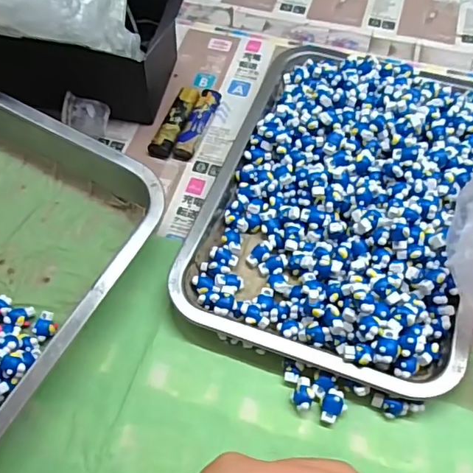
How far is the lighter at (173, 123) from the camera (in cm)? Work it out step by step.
Endpoints: (191, 87), (155, 158)
Actual size ≈ 7.3 cm
Apparent size = √((191 − 155)² + (158 − 87)²) = 80 px
Focal length ≈ 490 px
Depth = focal length × actual size / apparent size = 490 × 7.3 / 80 = 44.7 cm
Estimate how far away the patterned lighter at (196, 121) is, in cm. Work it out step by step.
Endpoints: (215, 90), (178, 160)
Actual size ≈ 7.2 cm
Apparent size = √((215 − 178)² + (160 − 90)²) = 79 px
Depth = focal length × actual size / apparent size = 490 × 7.2 / 79 = 44.7 cm
